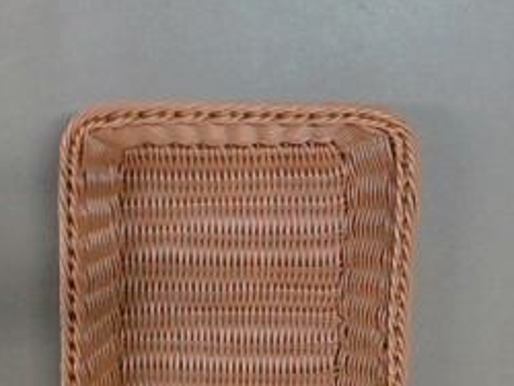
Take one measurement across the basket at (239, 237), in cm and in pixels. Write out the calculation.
Physical size ≈ 24.2 cm
Edges: (64, 335), (408, 335)
Size in pixels = 408 - 64 = 344 px
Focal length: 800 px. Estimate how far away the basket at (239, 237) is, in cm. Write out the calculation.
Distance = focal length × physical size / size in pixels = 800 × 24.2 / 344 = 56.3 cm
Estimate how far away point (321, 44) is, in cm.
58.8
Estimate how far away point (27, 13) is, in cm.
58.6
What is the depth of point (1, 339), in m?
0.617
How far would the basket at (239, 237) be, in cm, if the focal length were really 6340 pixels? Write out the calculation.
Distance = focal length × physical size / size in pixels = 6340 × 24.2 / 344 = 446.0 cm
